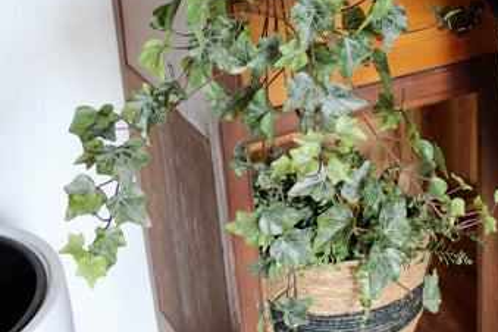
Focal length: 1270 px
i need the depth for the woven jute basket at (348,319)
In feet, please.
Answer:
about 6.6 feet
